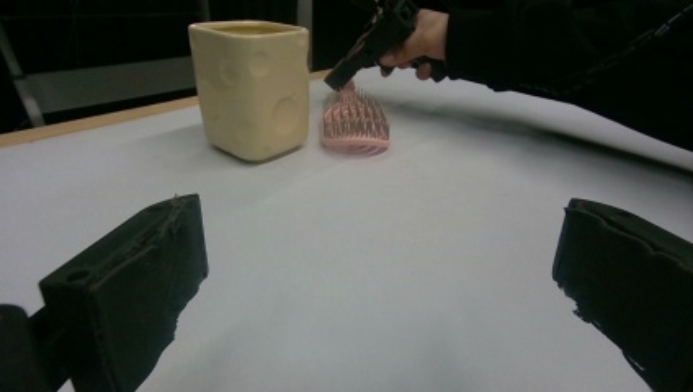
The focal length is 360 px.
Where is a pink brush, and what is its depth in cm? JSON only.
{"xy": [355, 121], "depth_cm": 36.7}
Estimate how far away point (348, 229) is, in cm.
25.3
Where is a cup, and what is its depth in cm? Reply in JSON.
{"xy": [249, 53], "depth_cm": 27.1}
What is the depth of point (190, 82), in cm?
173.6
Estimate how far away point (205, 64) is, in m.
0.296
